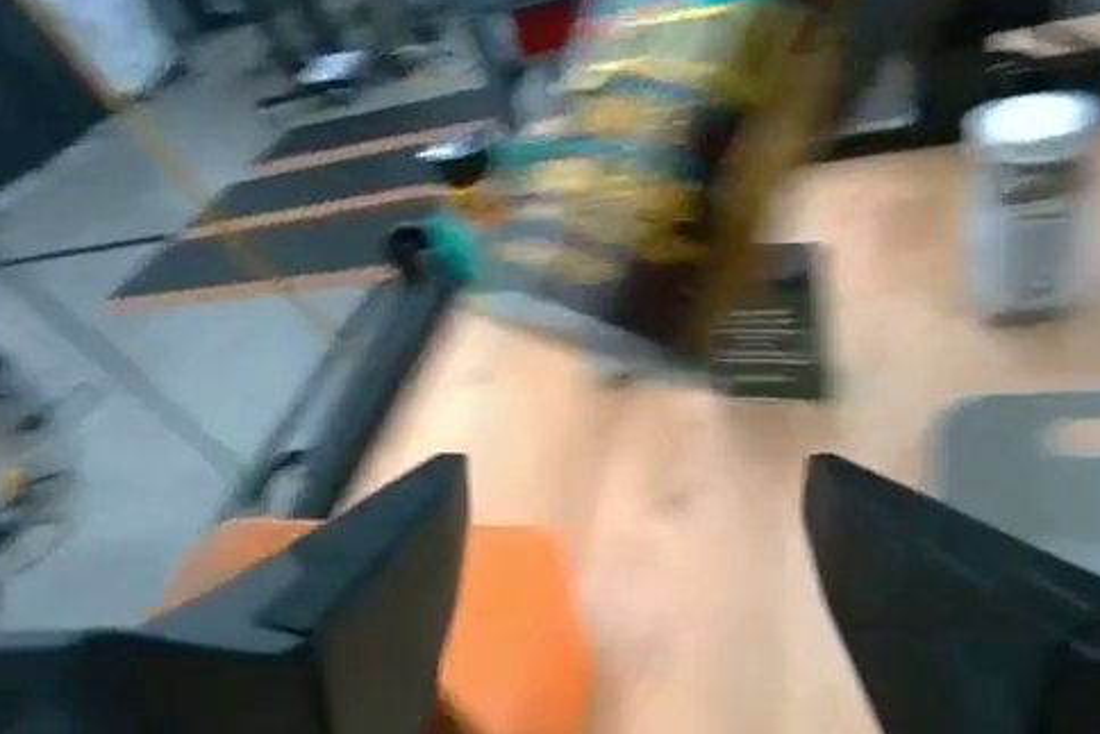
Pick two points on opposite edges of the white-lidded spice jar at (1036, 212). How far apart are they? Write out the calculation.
Actual size ~ 11.1 cm
Edge pixels: (1036, 94), (1036, 319)
Apparent size = 319 - 94 = 225 px
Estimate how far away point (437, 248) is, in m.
0.589
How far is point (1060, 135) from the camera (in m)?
0.314
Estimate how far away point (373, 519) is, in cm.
8.2
